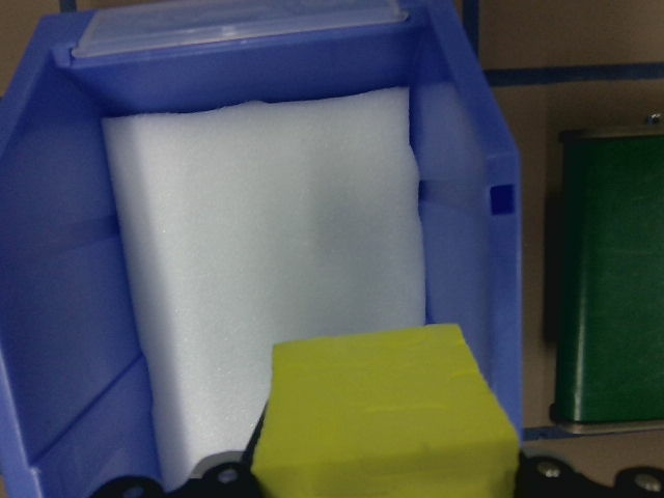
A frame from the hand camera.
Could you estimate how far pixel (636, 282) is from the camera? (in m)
0.246 meters
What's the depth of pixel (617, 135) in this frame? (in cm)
23.4 centimeters
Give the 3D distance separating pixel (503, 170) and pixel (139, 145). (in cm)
19.7 centimeters
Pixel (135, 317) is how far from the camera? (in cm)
28.8 centimeters
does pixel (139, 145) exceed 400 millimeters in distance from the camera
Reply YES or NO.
NO
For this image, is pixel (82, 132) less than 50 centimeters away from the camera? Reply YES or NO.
YES
